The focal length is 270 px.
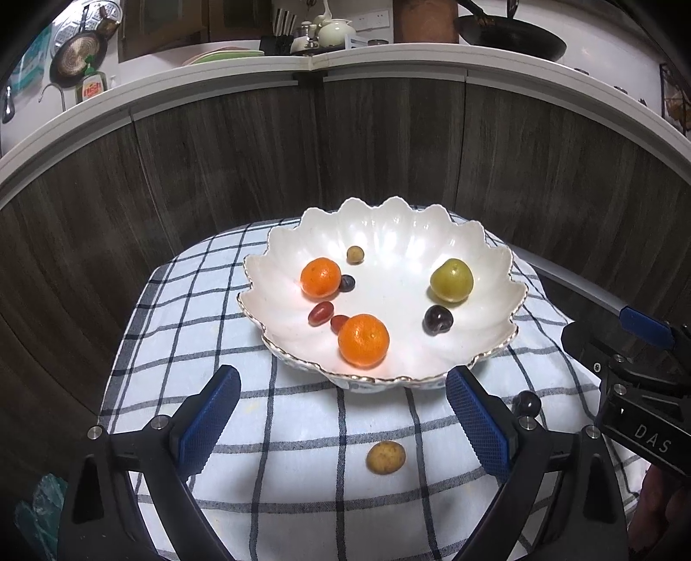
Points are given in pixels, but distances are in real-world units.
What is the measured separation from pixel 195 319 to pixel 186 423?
259 millimetres

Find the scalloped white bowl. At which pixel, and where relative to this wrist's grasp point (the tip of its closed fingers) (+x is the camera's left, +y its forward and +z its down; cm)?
(432, 233), offset (-12.1, 20.2, -11.4)

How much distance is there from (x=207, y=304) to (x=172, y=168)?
289 mm

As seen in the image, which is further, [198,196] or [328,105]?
[328,105]

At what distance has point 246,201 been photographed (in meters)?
0.549

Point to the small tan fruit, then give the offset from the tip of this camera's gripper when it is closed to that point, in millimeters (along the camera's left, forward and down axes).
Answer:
(385, 458), offset (-30, 24, 78)

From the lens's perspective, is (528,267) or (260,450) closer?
(260,450)

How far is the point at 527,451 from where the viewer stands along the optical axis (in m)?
0.051

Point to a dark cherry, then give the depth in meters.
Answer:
[437,319], 0.242 meters

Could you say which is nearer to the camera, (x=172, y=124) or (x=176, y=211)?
(x=172, y=124)

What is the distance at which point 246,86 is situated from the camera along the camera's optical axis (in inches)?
15.82

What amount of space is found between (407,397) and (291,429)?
0.102 m

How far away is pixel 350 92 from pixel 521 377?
0.621 m

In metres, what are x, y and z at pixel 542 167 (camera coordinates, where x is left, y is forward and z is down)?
(-0.357, 0.331, -0.223)

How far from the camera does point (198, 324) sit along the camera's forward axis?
0.930 feet

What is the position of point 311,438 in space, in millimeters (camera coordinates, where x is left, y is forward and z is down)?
(24, 188, 116)

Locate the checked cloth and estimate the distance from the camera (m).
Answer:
(268,509), 0.140 m

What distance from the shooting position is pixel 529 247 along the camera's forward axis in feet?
1.426

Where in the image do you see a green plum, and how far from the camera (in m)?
(451, 281), 0.256 m

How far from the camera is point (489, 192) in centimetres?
43.5

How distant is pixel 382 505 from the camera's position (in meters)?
0.142

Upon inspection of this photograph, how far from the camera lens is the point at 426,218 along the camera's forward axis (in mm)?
337
